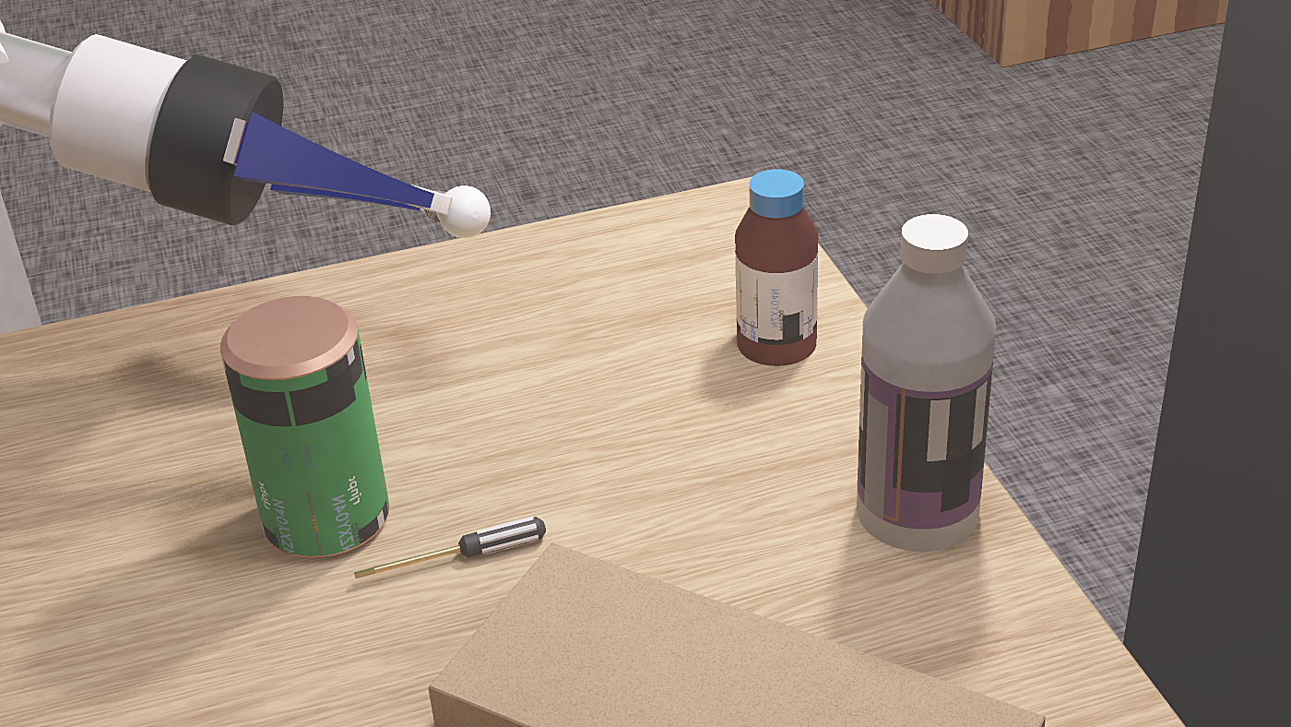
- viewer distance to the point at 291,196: 242 centimeters.
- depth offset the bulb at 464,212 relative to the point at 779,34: -184 centimeters.
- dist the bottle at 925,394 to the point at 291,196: 174 centimeters.
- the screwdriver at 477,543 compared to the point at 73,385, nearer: The screwdriver at 477,543.
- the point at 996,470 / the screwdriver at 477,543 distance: 111 centimeters.
